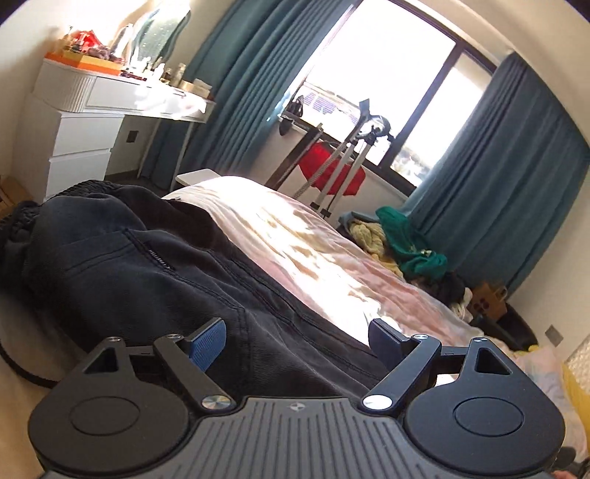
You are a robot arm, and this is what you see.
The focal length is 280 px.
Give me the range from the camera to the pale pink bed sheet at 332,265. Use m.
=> 0.7
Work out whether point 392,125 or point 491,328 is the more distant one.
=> point 392,125
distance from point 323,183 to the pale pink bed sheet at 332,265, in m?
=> 0.9
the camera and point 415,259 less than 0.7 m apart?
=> no
